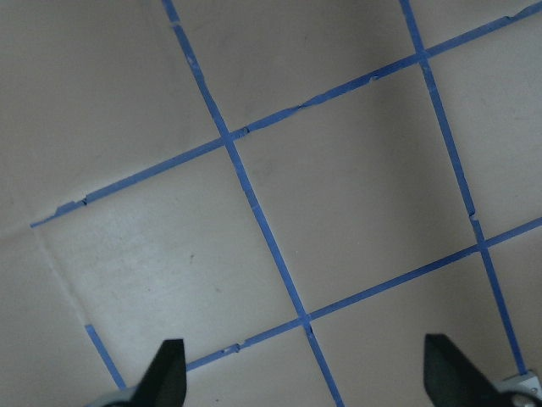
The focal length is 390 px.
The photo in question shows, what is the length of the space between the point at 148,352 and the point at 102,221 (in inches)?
6.88

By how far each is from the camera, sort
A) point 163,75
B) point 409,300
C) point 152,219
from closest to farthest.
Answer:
point 163,75 → point 152,219 → point 409,300

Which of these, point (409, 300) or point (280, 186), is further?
point (409, 300)

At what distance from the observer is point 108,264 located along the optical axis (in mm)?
471

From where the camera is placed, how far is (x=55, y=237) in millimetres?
462

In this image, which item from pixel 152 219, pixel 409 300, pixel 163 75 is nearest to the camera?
pixel 163 75

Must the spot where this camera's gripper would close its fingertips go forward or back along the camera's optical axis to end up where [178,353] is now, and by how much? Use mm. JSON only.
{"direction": "back", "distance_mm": 25}

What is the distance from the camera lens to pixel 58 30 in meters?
0.42

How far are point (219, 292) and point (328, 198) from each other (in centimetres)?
17.5

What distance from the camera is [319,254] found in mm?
481

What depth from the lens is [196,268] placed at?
47.7 cm

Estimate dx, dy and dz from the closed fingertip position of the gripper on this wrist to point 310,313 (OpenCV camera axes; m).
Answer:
(0.035, 0.080, 0.335)

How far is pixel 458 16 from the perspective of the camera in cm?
43.4

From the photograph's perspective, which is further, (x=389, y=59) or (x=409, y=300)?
(x=409, y=300)

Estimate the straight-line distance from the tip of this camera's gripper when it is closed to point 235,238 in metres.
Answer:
0.32

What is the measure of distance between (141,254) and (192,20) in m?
0.27

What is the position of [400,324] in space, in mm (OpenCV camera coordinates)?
(163, 154, 503)

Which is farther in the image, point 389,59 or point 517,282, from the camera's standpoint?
point 517,282

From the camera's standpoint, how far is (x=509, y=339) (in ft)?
1.69

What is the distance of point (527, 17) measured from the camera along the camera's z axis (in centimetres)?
43.7

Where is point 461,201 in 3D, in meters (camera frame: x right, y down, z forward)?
(0.227, -0.003, 0.475)

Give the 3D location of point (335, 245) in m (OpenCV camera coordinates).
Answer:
(0.077, 0.051, 0.479)

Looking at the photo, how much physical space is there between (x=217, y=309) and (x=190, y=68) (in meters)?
0.29

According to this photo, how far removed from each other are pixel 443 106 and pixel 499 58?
0.08 m

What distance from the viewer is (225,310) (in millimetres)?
489

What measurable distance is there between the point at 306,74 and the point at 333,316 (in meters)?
0.29

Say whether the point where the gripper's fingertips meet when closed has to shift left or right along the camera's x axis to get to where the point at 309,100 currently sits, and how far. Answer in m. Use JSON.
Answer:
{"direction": "right", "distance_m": 0.030}
